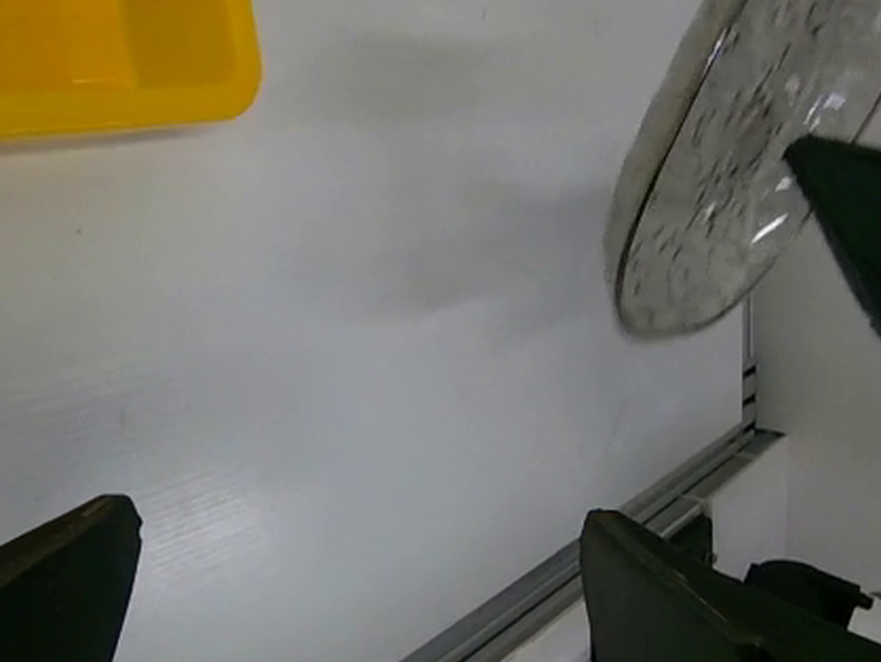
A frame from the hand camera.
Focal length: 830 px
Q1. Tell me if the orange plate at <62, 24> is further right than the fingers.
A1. No.

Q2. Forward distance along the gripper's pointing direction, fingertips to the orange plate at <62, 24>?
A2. 21.0 centimetres.

